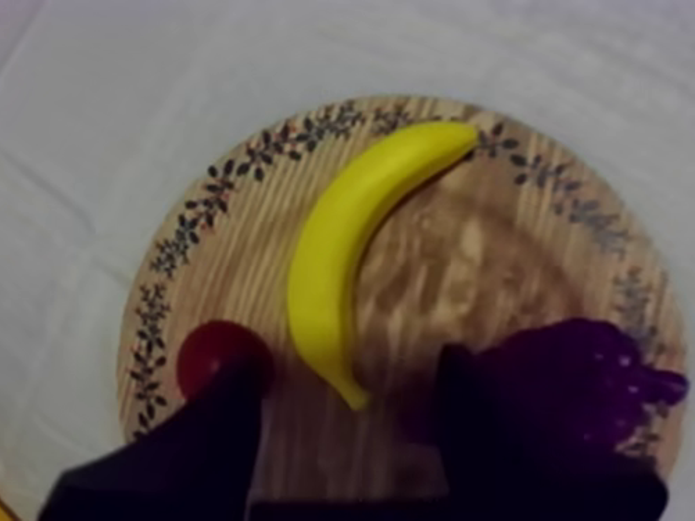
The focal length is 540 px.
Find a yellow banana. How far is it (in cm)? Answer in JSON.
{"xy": [351, 254], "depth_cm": 28.3}
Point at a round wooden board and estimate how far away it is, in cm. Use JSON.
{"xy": [491, 263], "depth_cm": 28.9}
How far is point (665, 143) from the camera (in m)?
0.28
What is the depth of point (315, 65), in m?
0.34
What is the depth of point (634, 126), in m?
0.28
